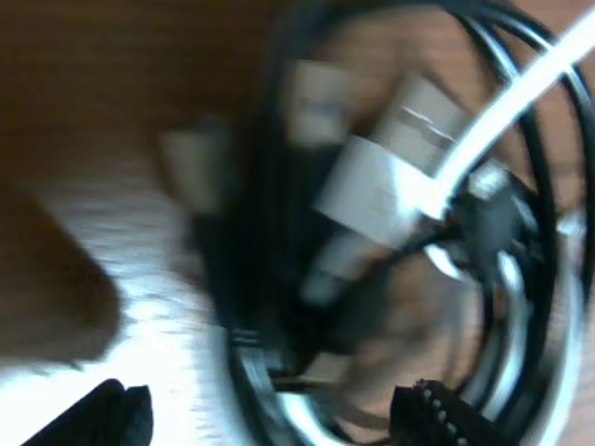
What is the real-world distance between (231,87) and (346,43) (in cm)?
2.6

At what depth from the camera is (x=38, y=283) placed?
0.09m

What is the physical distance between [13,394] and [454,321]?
0.12 m

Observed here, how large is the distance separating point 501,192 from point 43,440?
0.348ft

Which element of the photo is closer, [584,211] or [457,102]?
[457,102]

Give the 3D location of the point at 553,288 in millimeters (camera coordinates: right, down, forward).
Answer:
(70, 18, 142)

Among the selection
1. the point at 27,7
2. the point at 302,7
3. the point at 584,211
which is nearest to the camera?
the point at 27,7

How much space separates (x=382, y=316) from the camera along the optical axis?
0.440 ft

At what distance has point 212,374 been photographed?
0.382 feet

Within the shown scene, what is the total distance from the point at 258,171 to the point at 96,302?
0.134 feet

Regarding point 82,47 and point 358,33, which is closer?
point 82,47

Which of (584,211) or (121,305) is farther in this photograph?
(584,211)

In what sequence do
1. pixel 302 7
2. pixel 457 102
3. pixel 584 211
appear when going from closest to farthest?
pixel 302 7 → pixel 457 102 → pixel 584 211

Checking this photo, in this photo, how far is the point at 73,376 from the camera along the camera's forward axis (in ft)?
0.33

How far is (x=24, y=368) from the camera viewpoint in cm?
9.4

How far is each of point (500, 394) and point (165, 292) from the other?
0.10m

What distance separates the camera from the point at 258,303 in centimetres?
10.5

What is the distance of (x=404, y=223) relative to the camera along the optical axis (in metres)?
0.11

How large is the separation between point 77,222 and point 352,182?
0.05 meters

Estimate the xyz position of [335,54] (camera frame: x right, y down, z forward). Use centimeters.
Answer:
(0.7, -3.4, 10.4)

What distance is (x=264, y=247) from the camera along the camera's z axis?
0.10 metres

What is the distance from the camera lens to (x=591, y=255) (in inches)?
6.19

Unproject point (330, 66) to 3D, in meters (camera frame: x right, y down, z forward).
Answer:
(0.007, -0.032, 0.104)
